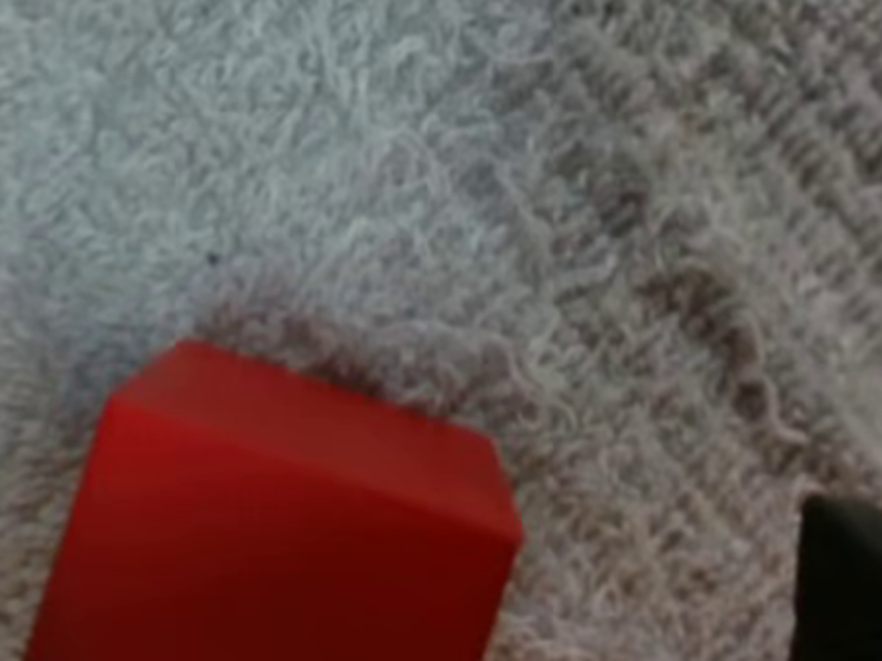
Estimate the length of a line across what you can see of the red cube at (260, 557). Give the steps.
True size ≈ 3.7 cm
Edge pixels: (78, 499), (488, 630)
Apparent size = √((488 − 78)² + (630 − 499)²) = 430 px
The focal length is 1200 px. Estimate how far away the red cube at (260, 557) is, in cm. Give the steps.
Depth = focal length × true size ÷ apparent size = 1200 × 3.7 ÷ 430 = 10.3 cm
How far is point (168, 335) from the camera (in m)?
0.139
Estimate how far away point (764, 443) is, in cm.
13.5
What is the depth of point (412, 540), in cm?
10.4
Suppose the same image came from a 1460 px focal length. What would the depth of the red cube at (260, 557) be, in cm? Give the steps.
Depth = focal length × true size ÷ apparent size = 1460 × 3.7 ÷ 430 = 12.6 cm
